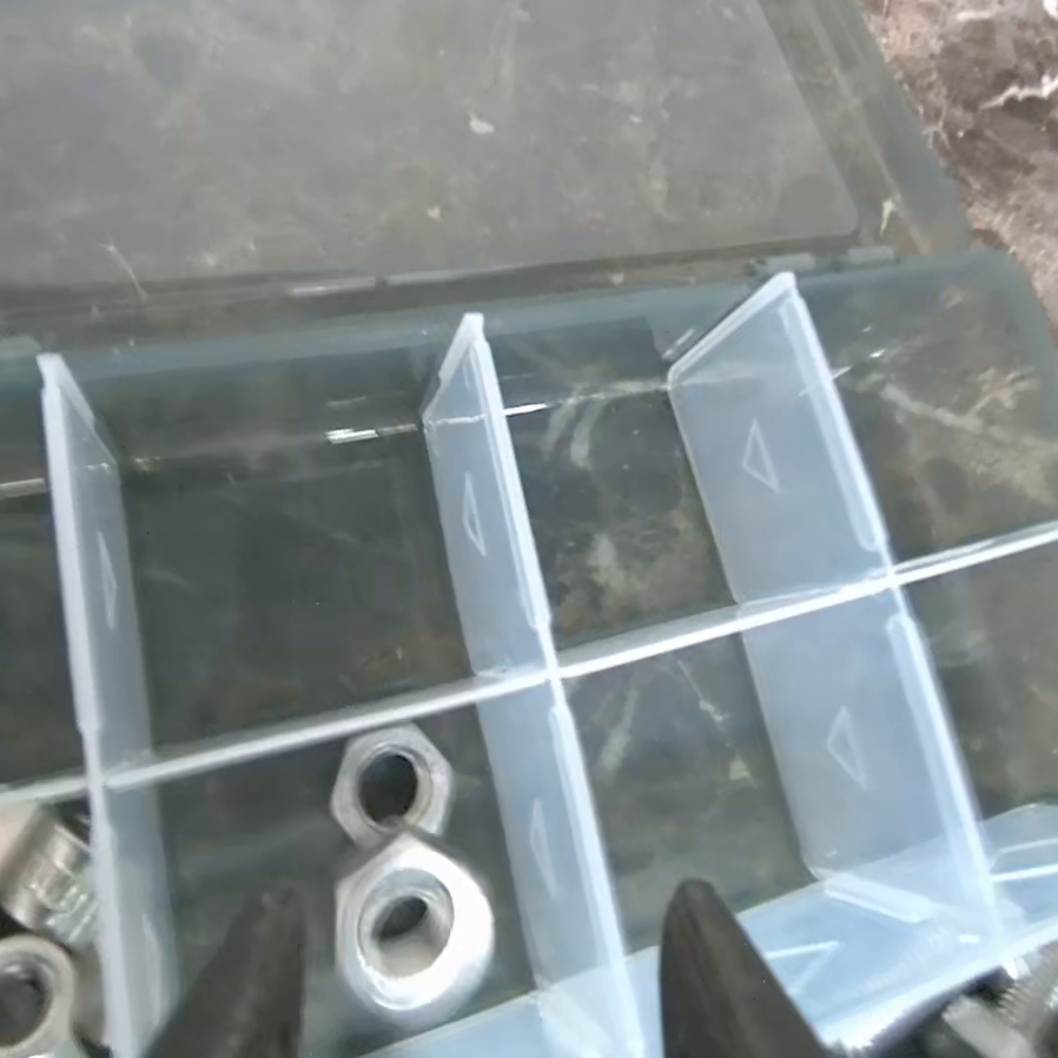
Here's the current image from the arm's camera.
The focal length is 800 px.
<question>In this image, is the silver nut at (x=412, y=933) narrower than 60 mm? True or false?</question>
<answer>True.</answer>
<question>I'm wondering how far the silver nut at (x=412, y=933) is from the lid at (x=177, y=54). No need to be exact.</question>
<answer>210 mm.</answer>
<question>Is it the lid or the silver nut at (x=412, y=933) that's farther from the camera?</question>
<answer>The lid.</answer>
